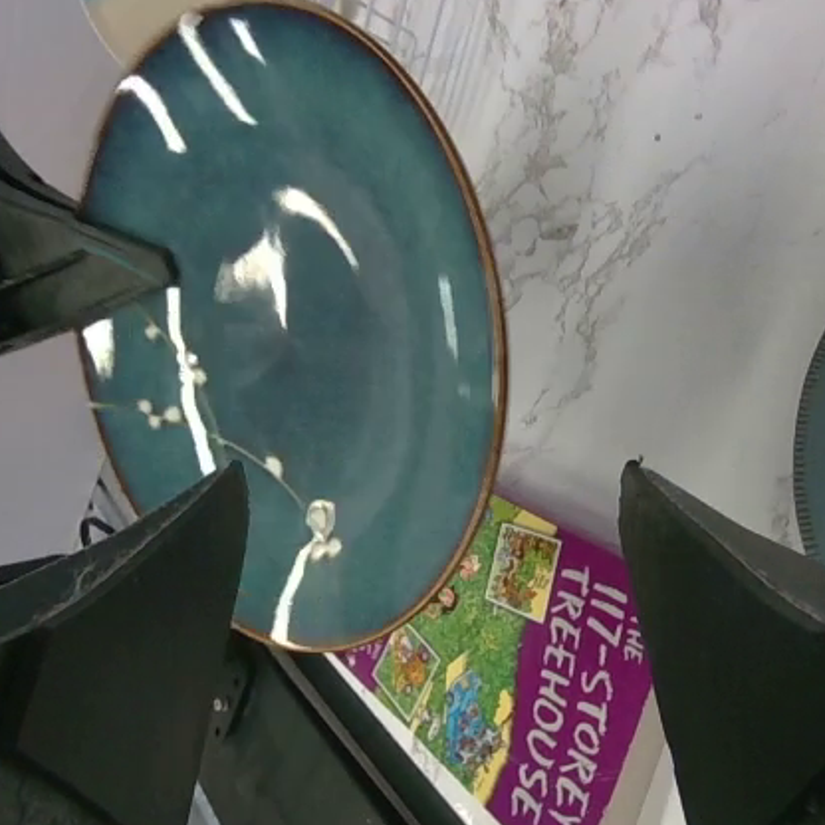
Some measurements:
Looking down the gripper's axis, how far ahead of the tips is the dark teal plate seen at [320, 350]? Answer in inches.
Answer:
Roughly 3.4in.
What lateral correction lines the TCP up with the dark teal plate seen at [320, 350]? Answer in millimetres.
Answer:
Should be 37mm left.
